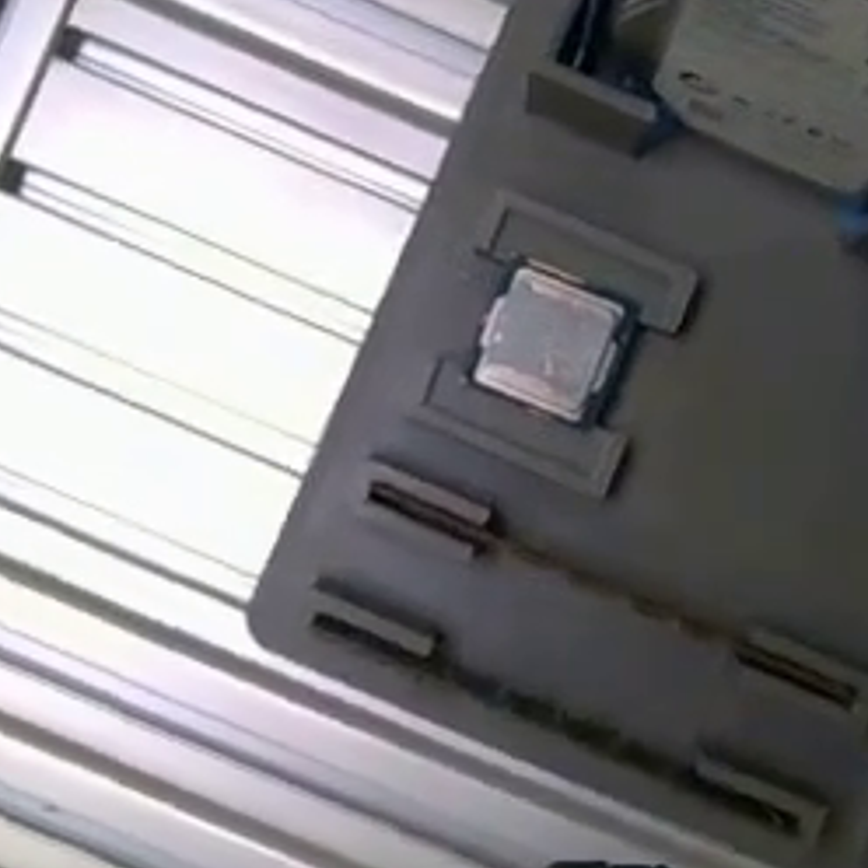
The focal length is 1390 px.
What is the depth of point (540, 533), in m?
0.37
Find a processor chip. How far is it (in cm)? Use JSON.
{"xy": [554, 341], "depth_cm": 35.6}
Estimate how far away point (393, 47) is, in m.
0.37
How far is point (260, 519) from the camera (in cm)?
37.6
